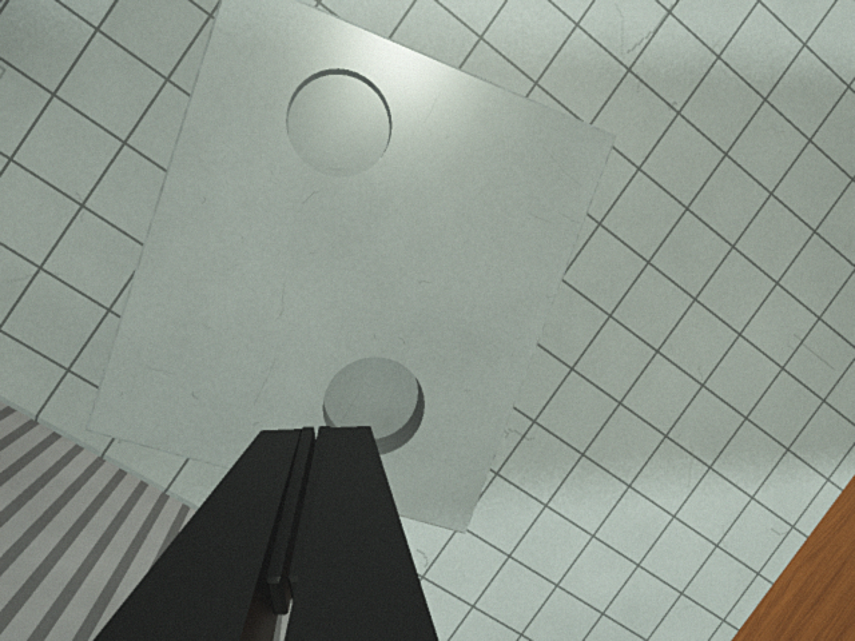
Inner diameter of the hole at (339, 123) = 1.8cm
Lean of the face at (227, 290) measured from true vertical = 90 deg
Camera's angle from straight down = 13 deg
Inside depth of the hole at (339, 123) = 0.5cm
